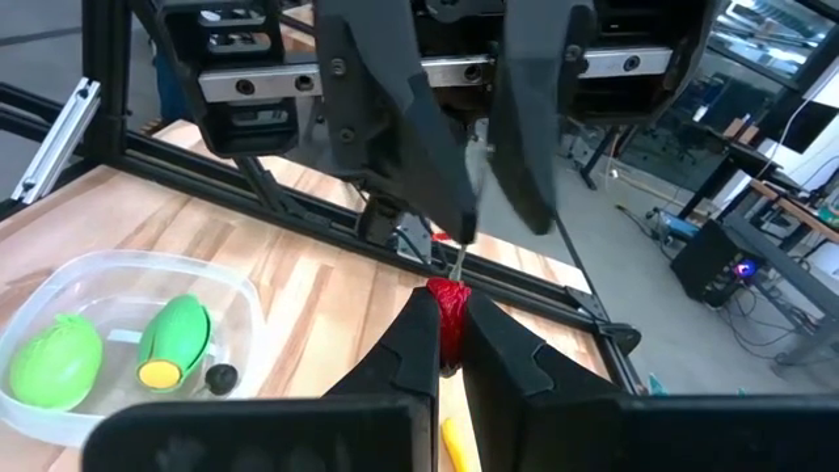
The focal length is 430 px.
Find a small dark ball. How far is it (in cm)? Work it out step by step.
Position in the image: (220, 378)
Endpoints: (205, 379), (237, 379)
Size in pixels = 237 - 205 = 32 px
Actual size ~ 2.5 cm
Distance = focal length * actual size / size in pixels = 430 * 2.5 / 32 = 33.6 cm
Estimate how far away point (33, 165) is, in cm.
45.4
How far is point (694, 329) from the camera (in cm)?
275.2
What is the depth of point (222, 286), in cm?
40.9
